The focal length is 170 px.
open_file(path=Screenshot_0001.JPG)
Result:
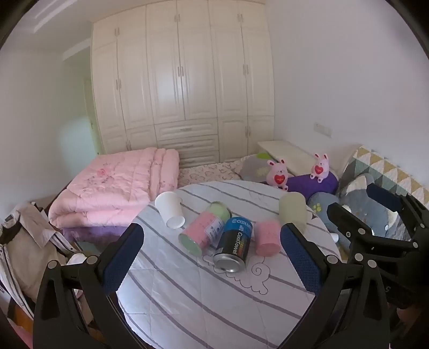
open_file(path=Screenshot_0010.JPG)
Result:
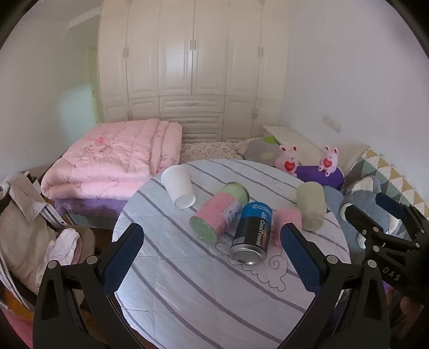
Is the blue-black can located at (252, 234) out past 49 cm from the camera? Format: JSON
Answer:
{"estimate": false}
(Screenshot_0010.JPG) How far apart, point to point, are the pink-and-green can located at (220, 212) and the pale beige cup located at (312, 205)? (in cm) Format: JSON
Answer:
{"estimate_cm": 20.8}
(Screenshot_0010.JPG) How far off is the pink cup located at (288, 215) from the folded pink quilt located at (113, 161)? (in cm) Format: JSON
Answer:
{"estimate_cm": 89.1}
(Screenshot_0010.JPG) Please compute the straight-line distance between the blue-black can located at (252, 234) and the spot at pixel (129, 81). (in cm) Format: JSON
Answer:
{"estimate_cm": 205.2}
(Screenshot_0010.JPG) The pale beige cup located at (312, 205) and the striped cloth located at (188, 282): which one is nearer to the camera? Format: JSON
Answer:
{"estimate": "striped cloth"}
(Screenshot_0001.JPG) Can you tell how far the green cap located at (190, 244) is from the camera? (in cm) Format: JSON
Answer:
{"estimate_cm": 32.6}
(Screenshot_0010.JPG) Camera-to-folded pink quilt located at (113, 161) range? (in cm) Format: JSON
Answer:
{"estimate_cm": 81.5}
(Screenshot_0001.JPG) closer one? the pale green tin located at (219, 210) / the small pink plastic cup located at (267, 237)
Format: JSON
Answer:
{"estimate": "small pink plastic cup"}
